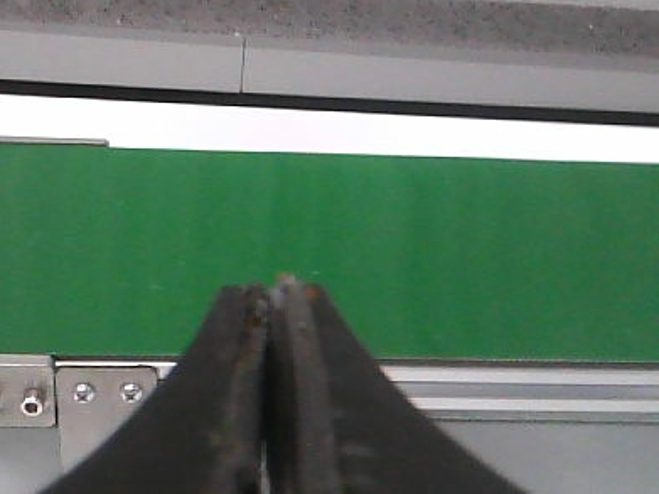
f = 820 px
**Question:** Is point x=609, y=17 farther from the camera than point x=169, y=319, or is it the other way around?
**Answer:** point x=609, y=17

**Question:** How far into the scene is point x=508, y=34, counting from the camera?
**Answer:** 0.593 m

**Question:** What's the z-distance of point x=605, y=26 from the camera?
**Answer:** 0.594 m

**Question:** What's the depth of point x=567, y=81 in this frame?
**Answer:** 0.626 m

